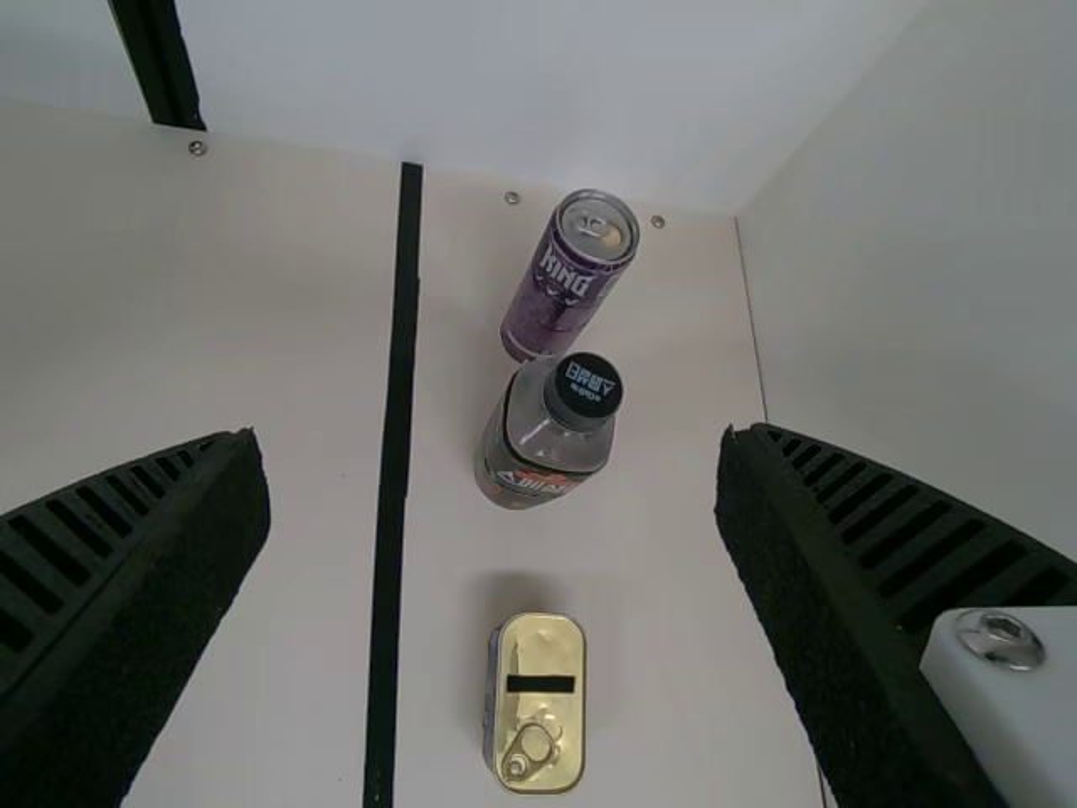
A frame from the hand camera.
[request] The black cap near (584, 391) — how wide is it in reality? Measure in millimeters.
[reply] 41 millimeters
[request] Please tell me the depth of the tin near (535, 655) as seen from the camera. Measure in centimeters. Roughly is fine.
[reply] 41 centimeters
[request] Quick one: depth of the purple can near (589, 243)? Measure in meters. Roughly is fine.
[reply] 0.40 meters
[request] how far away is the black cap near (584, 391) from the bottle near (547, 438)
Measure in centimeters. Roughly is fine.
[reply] 4 centimeters
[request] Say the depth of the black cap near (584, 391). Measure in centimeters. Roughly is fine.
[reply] 35 centimeters
